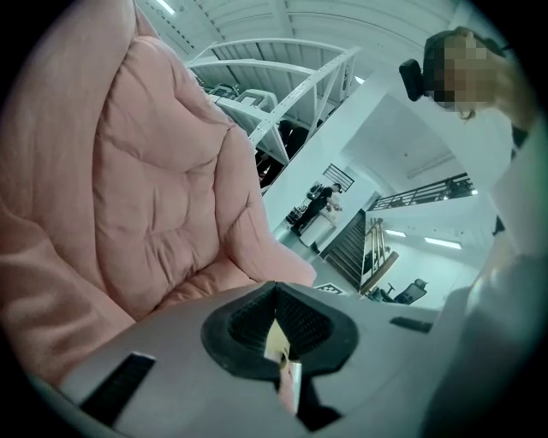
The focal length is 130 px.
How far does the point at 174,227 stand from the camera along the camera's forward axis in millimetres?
271

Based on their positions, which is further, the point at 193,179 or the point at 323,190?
the point at 323,190

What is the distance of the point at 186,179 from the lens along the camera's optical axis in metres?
0.294

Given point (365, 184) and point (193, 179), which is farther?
point (365, 184)

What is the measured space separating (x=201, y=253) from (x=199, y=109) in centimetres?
38.0

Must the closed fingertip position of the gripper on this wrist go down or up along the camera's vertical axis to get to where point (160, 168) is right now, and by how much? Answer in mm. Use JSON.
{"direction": "up", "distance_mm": 156}

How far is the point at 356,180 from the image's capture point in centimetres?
549.2

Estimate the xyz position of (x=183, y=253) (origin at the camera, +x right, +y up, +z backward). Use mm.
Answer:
(-233, -91, -290)

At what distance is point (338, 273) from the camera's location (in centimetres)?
270.3

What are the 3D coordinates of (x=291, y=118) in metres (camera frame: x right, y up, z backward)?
(0.183, 1.022, -1.116)

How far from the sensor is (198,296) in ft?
0.933

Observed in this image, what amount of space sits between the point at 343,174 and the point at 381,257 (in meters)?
4.371

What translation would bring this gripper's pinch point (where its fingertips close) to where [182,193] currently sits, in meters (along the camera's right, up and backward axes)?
(-0.239, 0.117, -0.178)

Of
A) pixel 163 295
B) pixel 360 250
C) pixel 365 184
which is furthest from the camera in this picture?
pixel 365 184

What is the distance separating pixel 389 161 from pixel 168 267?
7413 millimetres

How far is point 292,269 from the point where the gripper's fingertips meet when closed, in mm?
391

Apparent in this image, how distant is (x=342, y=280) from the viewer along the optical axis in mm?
2564

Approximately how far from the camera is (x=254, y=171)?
49.8cm

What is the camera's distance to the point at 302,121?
107.0 centimetres

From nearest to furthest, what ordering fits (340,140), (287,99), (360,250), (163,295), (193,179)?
(163,295) → (193,179) → (287,99) → (340,140) → (360,250)

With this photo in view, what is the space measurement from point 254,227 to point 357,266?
3748mm

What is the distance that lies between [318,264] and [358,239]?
2.370m

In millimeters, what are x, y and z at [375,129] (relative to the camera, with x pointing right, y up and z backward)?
(4070, 3572, -3754)

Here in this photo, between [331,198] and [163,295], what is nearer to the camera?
[163,295]

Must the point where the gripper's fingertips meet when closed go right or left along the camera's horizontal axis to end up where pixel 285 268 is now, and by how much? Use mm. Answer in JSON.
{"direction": "right", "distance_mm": 36}

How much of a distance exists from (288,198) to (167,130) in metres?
0.941

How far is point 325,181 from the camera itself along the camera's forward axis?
5.974m
